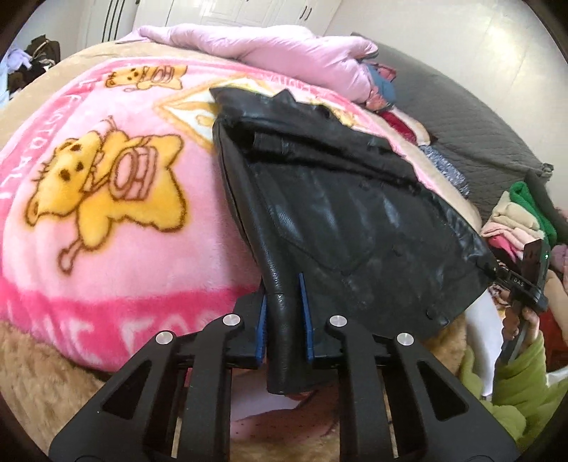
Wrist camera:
Find the depth of the spot at (369, 231).
(A) 14.5 cm
(B) 24.8 cm
Answer: B
please estimate depth for the spot at (215, 189)
(A) 21.8 cm
(B) 32.4 cm
Answer: A
Can you tell how far the spot at (249, 308) is from the camera?
(A) 5.0 cm
(B) 9.0 cm
Answer: B
In terms of distance to the camera, which is greater: the spot at (375, 52) or the spot at (106, 304)?
(A) the spot at (106, 304)
(B) the spot at (375, 52)
Answer: B
